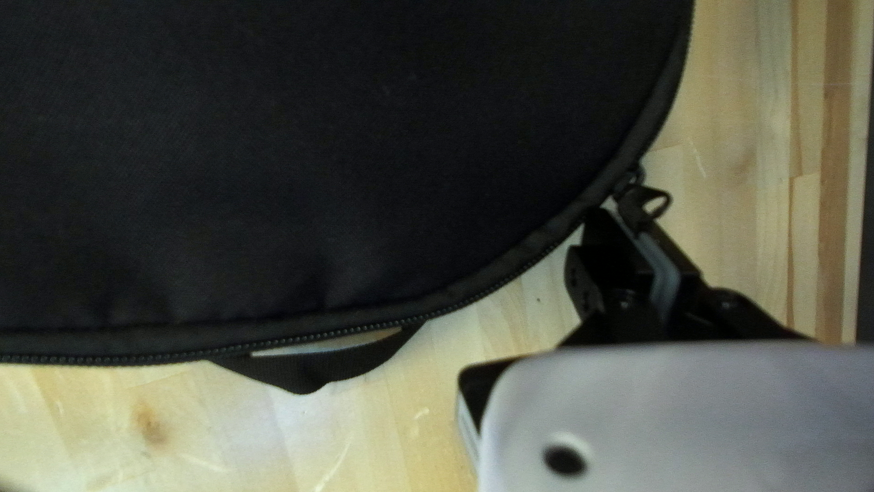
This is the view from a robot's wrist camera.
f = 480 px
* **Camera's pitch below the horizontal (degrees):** 67
